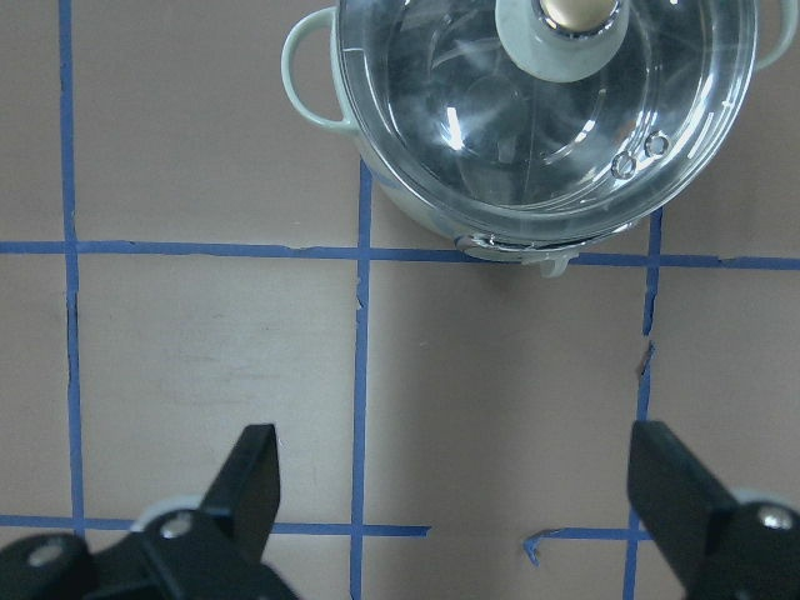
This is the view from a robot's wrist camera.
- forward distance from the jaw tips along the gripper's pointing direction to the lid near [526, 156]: 0.261 metres
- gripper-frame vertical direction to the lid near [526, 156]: up
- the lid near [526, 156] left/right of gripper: right
